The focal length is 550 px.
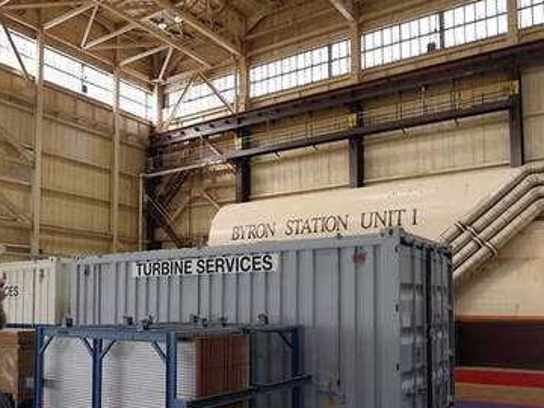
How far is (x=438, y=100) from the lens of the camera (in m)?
20.2

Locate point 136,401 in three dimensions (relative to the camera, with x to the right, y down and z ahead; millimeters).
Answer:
(-1520, 2210, 5870)

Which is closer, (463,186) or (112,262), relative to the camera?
(112,262)

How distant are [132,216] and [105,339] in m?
21.4

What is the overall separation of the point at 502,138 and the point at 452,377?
11.8 metres

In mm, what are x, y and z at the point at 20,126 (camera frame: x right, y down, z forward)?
(-10311, -3126, 22355)

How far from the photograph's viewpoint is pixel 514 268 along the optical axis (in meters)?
12.3

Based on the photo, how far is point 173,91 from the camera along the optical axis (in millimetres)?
28251

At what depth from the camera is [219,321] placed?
8453 millimetres

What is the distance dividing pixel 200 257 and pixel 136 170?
1935cm

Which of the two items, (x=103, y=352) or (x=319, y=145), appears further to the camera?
(x=319, y=145)

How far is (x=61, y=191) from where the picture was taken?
2350 cm

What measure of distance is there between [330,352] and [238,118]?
17.3 meters

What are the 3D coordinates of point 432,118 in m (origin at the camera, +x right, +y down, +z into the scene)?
(5.24, -2.71, 19.53)

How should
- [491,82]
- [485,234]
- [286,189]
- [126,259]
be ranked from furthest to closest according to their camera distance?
1. [286,189]
2. [491,82]
3. [485,234]
4. [126,259]

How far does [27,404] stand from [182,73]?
2129 cm

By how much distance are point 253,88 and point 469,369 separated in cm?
1711

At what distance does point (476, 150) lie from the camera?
63.9 feet

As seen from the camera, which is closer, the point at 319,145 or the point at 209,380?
the point at 209,380

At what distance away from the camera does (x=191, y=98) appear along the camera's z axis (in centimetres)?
2768

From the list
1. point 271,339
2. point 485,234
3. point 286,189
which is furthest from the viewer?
point 286,189

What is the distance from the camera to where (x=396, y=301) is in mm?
7316

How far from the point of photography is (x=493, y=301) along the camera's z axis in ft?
40.6
